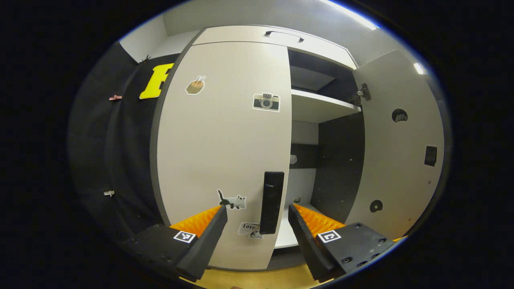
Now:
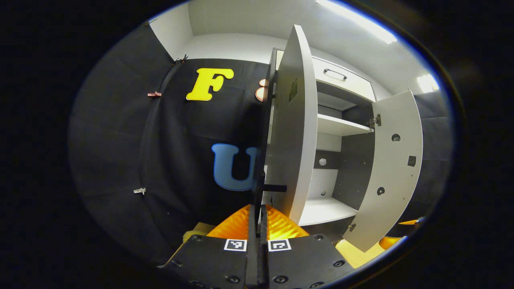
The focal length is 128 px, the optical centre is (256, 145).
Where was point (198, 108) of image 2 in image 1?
[150, 106]
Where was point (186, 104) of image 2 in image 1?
[139, 104]
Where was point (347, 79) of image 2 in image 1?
[304, 41]
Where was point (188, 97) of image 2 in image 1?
[141, 96]
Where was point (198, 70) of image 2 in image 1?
[154, 68]
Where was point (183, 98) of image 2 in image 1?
[137, 98]
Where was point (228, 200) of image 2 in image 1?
hidden
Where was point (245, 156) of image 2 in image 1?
hidden
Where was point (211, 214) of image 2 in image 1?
hidden
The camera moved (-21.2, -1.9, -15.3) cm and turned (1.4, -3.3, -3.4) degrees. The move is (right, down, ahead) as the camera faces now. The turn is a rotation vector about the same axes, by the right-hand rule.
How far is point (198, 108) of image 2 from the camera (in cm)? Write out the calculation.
Same point in image 1: (150, 106)
Lens distortion: too large to triangulate
Depth by eye ≈ 71.6 cm
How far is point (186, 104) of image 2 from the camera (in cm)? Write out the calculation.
Same point in image 1: (139, 104)
Lens distortion: too large to triangulate
Depth by eye ≈ 70.2 cm
